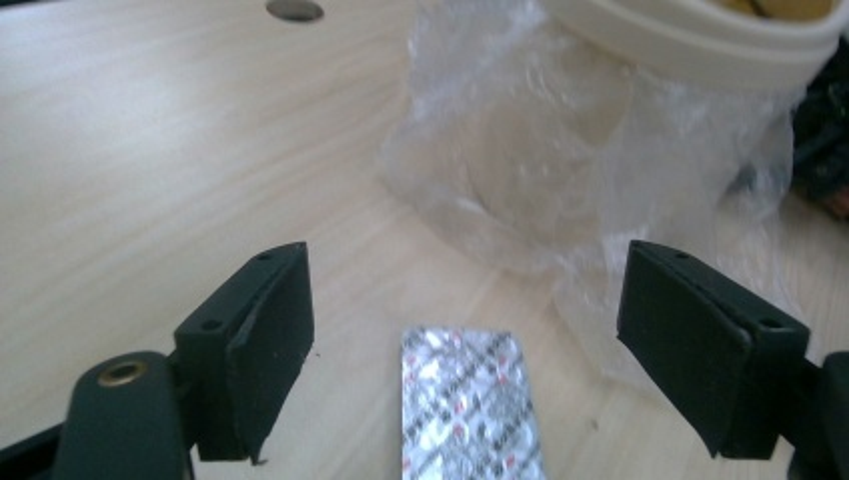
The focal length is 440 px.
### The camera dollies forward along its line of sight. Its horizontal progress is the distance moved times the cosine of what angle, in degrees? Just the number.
50

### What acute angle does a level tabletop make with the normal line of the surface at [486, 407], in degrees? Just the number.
89

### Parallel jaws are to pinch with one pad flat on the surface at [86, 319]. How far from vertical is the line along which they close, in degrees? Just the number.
0

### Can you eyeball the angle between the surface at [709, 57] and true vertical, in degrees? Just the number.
13

